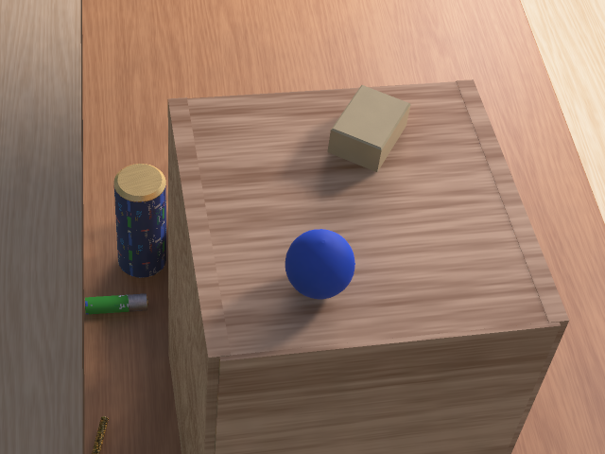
**Which is closer to where the photo was taken from, the battery at (x=115, y=304) or the point at (x=77, y=296)?**
battery at (x=115, y=304)

**Which object lies further away from the lens, the bolt at (x=100, y=435) or the block at (x=369, y=128)?**
bolt

**Assess if the point at (x=95, y=297) is at a larger distance from the camera than the ball at (x=319, y=264). True or false?**
True.

**Find the distance between the point at (x=141, y=304) and the camera. Answer in meters. Just the number.**
1.25

**Find out if the point at (x=150, y=145) is farther than 0.9 metres from the camera
True or false?**
True.

**Estimate the real-world distance between the point at (x=171, y=189) and the point at (x=150, y=145). Answer in meters. Just the number.**
0.44

**how much farther is the point at (x=314, y=58) compared to the point at (x=171, y=189)
Answer in meters. Just the number.**
0.55

